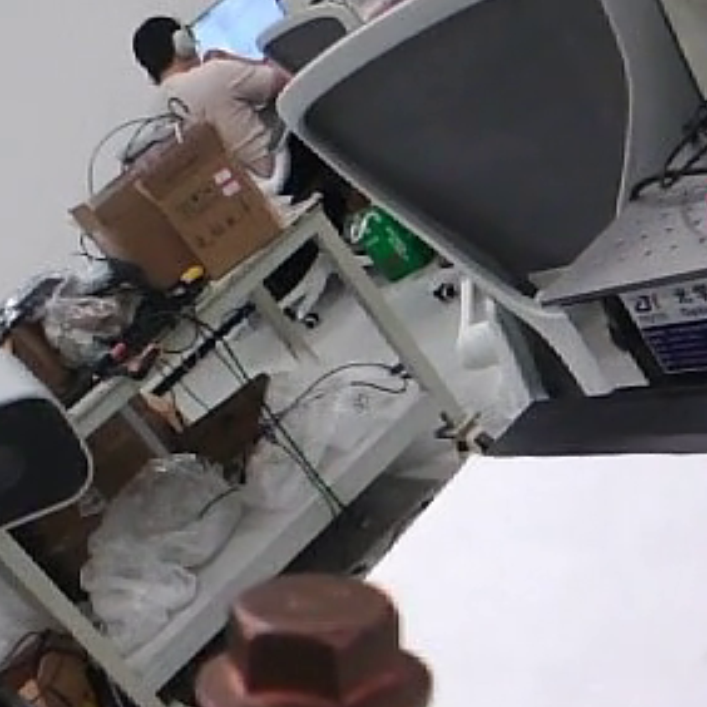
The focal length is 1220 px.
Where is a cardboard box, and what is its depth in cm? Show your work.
Position in the image: (194, 179)
Opposite edges: (167, 146), (252, 255)
Size in pixels = √((252 - 167)² + (255 - 146)²) = 138 px
Physical size ≈ 26.8 cm
Depth = focal length × physical size / size in pixels = 1220 × 26.8 / 138 = 236.9 cm
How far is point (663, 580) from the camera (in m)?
0.613
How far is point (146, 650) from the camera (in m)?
2.553
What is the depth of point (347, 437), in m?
2.719
